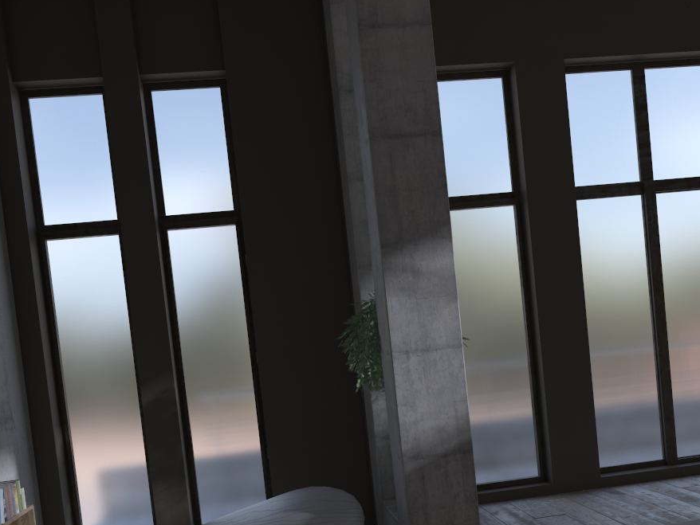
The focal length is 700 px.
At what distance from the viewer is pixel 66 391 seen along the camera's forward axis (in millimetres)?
6277

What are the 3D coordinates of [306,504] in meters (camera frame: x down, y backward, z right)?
(1.74, -4.86, -0.32)

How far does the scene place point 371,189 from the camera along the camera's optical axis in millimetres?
4931

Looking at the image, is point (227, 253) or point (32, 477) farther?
point (227, 253)

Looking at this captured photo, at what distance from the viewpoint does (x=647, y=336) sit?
7.27m

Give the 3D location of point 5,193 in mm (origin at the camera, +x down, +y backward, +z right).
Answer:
(-572, -6124, -2937)

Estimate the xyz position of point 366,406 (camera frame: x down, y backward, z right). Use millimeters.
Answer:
(1265, -6067, 145)

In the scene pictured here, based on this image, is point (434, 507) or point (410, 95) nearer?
point (434, 507)

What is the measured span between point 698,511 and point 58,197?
6.23m

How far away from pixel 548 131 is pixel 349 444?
3.63 m

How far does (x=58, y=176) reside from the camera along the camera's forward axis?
653 cm

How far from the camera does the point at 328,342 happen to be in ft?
20.7

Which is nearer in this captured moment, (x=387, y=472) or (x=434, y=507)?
(x=434, y=507)

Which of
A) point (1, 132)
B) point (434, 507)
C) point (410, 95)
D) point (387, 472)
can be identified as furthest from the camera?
point (1, 132)

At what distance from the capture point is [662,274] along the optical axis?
24.2ft

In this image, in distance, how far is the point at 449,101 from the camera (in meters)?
7.30

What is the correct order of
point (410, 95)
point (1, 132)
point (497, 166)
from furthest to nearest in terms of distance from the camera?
1. point (497, 166)
2. point (1, 132)
3. point (410, 95)

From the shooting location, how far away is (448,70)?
7.25 meters

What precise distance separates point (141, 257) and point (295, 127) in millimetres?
1791

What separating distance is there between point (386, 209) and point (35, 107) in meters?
3.68

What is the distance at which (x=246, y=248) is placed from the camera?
634 centimetres

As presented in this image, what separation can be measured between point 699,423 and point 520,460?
200 cm

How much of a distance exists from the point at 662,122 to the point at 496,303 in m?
2.58
